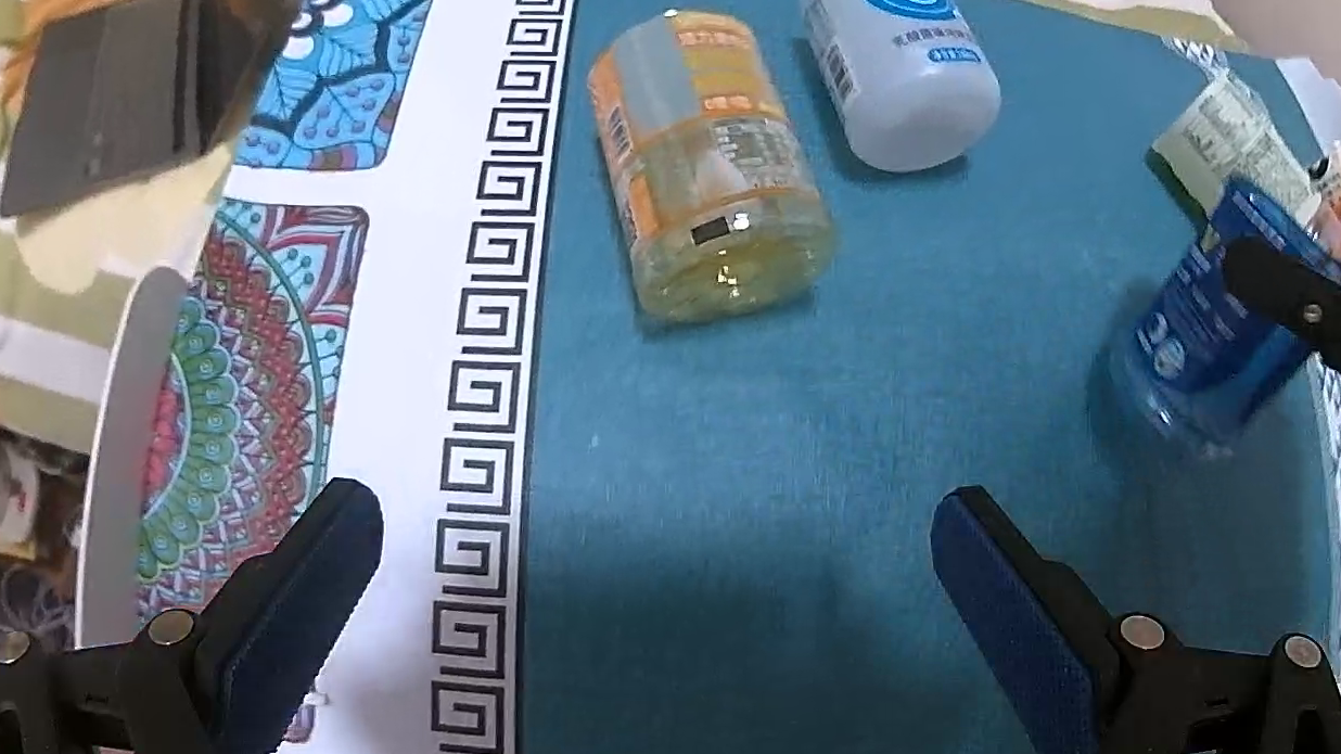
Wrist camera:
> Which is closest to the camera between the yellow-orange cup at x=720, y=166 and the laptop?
the yellow-orange cup
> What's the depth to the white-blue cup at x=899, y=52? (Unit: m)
0.199 metres
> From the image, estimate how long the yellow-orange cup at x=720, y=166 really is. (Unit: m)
0.097 metres
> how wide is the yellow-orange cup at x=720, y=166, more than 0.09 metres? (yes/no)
no
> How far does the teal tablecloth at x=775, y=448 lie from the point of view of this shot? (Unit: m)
0.201 metres
